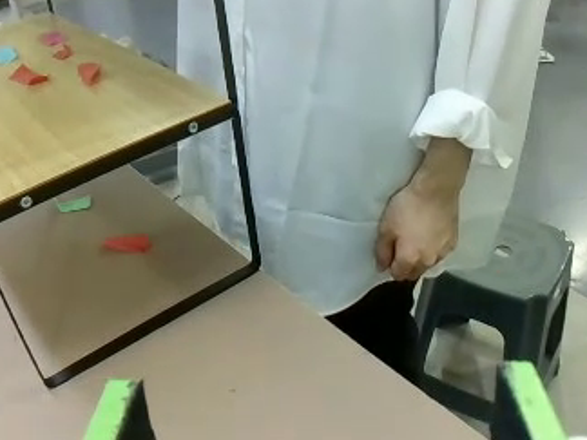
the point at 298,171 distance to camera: 64.8 centimeters
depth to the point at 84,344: 50.4 centimeters
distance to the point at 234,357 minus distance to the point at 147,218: -15.8 centimeters
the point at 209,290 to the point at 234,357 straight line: 7.6 centimeters
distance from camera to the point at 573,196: 202.7 centimeters
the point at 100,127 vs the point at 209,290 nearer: The point at 100,127
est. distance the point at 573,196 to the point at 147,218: 175.1 centimeters
